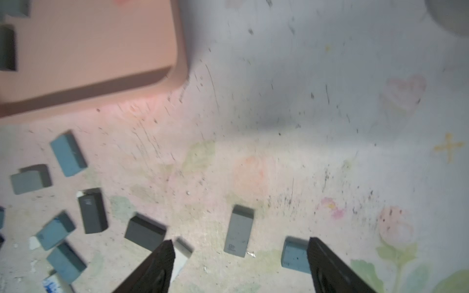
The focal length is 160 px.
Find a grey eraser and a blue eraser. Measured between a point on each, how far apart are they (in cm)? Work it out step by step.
Grey eraser: pixel (238, 232), depth ≈ 18.5 cm
Blue eraser: pixel (295, 256), depth ≈ 18.1 cm
Offset across the image ≈ 6.7 cm
Depth offset = 18.5 − 18.1 = 0.4 cm
Total distance = √(offset across the image² + depth offset²) = √(6.7² + 0.4²) = 6.7 cm
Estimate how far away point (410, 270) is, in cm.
17.5
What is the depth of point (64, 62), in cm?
20.0
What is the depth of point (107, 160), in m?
0.205
